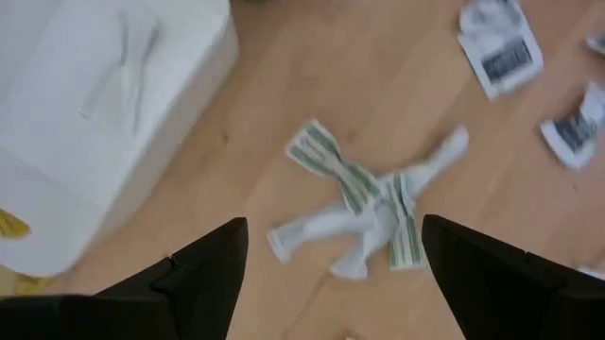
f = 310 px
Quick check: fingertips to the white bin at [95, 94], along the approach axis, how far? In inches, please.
Close to 5.3 inches.
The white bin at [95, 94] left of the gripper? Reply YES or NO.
YES
